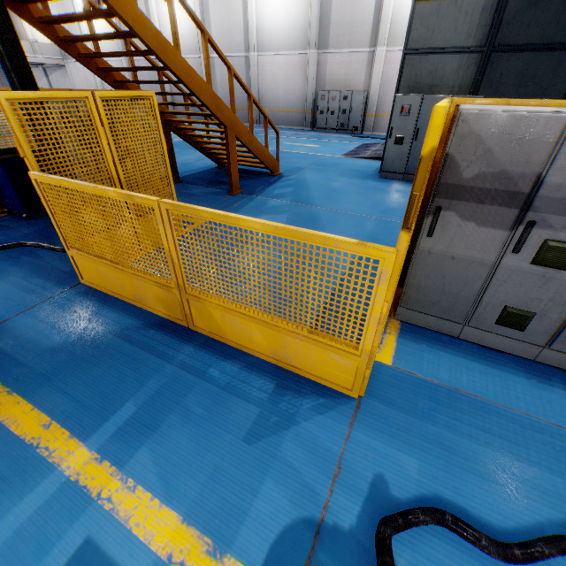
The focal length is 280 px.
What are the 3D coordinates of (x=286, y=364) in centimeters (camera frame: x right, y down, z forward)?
(3, 81, 280)

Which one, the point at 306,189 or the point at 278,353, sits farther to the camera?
the point at 306,189

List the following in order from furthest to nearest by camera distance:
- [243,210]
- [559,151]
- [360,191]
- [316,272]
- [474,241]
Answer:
1. [360,191]
2. [243,210]
3. [316,272]
4. [474,241]
5. [559,151]

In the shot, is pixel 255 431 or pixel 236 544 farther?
pixel 255 431

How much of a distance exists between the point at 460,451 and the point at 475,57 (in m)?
9.23

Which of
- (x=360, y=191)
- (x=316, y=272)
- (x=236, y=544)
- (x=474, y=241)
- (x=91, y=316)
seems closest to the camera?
(x=236, y=544)

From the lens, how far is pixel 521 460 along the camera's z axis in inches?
84.7

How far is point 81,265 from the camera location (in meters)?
3.80

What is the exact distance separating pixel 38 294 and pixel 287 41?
2002 centimetres

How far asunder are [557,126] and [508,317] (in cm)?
167

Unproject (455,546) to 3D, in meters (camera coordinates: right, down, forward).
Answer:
(1.06, 1.62, 1.74)

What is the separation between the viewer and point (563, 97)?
6797mm

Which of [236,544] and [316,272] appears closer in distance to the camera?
[236,544]

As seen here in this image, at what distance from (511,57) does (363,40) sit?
37.9 ft

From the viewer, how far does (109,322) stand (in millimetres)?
3355

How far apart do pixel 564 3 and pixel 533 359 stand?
8.30m

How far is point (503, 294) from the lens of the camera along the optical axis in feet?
8.97

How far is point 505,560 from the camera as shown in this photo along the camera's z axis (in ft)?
5.47

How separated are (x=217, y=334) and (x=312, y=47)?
19.6 metres

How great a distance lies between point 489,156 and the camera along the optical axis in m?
2.26

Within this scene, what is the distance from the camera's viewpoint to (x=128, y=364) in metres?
2.85

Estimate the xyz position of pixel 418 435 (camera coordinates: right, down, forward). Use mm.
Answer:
(1103, 1239, 2299)

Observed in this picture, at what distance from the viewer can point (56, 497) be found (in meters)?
1.93
